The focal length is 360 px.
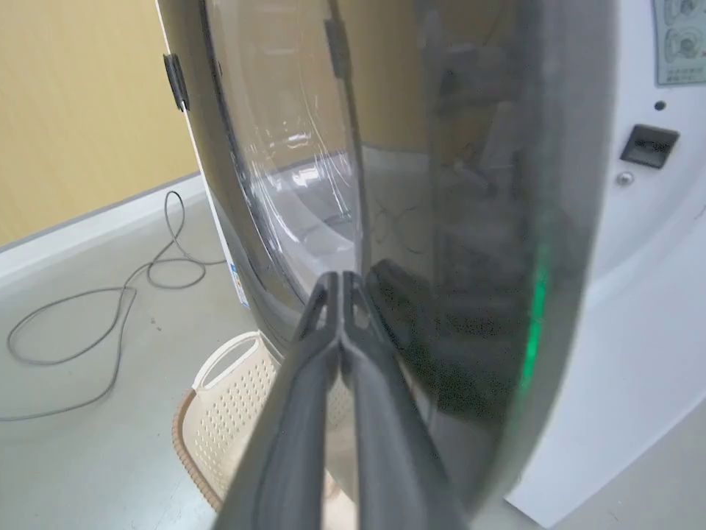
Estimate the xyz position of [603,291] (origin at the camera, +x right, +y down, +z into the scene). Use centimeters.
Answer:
(17.4, 1.9, 25.7)

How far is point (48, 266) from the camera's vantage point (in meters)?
0.898

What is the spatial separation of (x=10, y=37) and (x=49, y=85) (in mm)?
112

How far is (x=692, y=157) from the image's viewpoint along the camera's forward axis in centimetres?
19.5

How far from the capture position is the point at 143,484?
0.504 metres

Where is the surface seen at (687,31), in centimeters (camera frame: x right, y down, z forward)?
(16.3, -11.4, 17.2)

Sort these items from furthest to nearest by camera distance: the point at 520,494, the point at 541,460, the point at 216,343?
the point at 216,343
the point at 520,494
the point at 541,460

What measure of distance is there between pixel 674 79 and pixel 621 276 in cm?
12.0

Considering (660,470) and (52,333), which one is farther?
(52,333)

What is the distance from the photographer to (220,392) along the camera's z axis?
0.485 meters

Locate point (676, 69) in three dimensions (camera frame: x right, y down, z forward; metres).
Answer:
(0.165, -0.100, 0.183)

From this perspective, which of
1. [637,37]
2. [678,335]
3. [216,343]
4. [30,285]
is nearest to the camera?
[637,37]

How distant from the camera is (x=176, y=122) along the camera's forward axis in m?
1.029

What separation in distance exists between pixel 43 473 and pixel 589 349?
0.737m

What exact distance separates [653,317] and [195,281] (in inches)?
32.76

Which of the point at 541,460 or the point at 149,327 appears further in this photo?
the point at 149,327

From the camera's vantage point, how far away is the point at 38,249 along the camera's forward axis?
0.896m

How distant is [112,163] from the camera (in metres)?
0.947

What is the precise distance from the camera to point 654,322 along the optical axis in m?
0.241

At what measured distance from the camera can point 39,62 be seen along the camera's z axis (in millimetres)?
747

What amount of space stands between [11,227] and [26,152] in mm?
193

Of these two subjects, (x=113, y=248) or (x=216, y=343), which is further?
(x=113, y=248)
